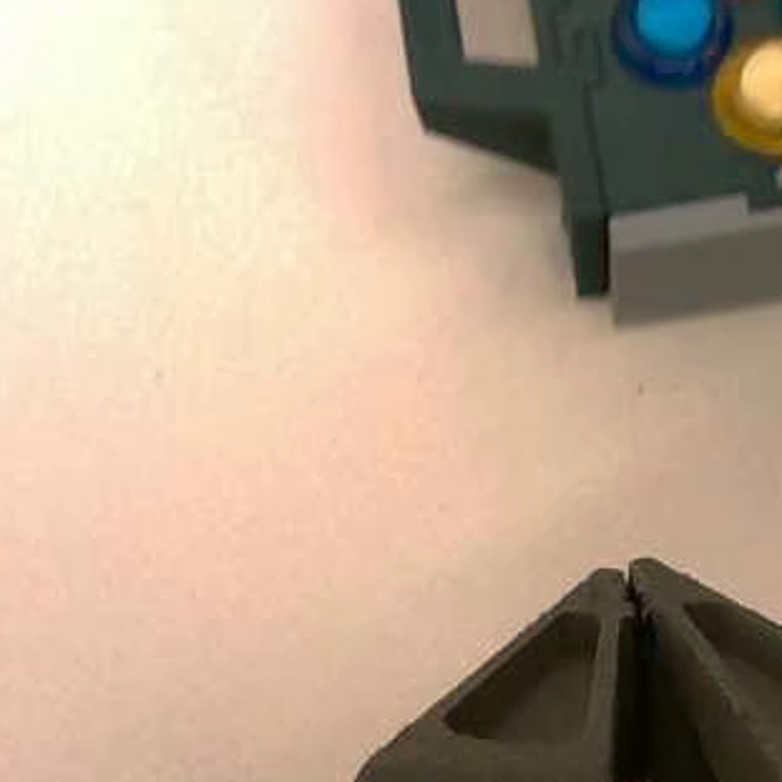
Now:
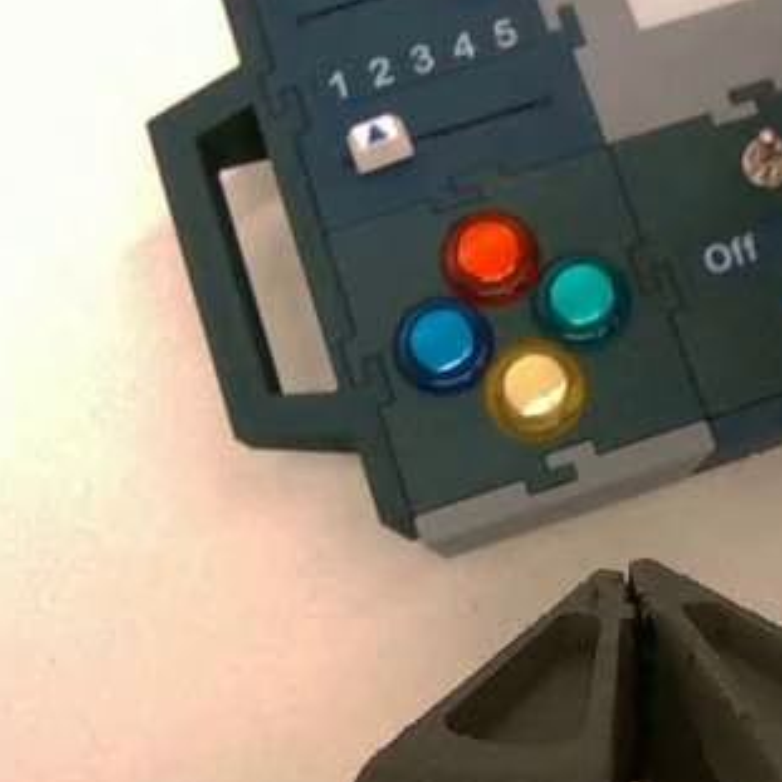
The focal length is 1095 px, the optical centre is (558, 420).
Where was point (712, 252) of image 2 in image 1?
out of view
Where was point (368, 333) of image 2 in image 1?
[585, 3]
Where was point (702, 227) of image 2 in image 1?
out of view
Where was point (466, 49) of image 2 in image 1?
out of view
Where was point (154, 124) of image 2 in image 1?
out of view
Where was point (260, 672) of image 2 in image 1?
[385, 426]
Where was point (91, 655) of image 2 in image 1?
[205, 378]
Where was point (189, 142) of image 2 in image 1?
out of view
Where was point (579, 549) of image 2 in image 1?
[767, 345]
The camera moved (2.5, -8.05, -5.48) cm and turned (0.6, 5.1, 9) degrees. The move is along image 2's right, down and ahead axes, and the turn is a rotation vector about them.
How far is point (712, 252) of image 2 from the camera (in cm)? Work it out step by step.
In image 1: out of view, so can't triangulate
Estimated depth ≈ 35.8 cm
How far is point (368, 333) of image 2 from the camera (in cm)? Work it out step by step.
In image 1: (585, 3)
Lens distortion: small
With the camera's turn undone = (585, 3) rotated by (-0.6, -5.1, -9) degrees = (423, 23)
Parallax in y = 23 − 333 = -310 px
Pixels from centre = 23 − 420 = -397 px
Depth = (focal length × move down − pixels from centre × move ahead) / parallax = (1095 × (-8.05) − (-397) × (-5.48)) / (-310) = (-8814.75 − 2175.56) / (-310) = -10990.31 / (-310) = 35.5 cm
